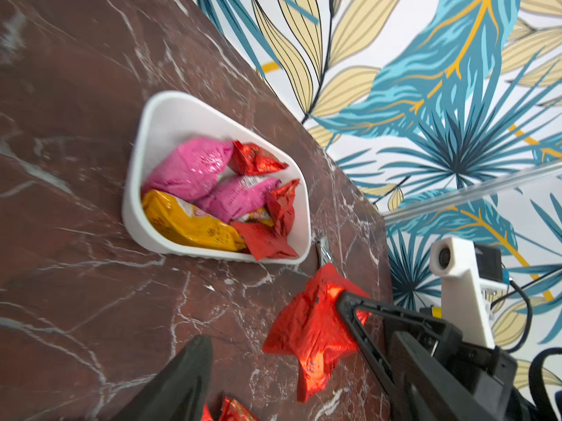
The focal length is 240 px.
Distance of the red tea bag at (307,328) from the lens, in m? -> About 0.184 metres
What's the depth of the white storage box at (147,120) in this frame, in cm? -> About 22.7 centimetres
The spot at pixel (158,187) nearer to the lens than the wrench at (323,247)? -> Yes
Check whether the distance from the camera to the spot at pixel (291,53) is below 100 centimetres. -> Yes
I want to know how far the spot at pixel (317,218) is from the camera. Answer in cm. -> About 52.3 centimetres
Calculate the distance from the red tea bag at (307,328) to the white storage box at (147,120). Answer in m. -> About 0.222 metres
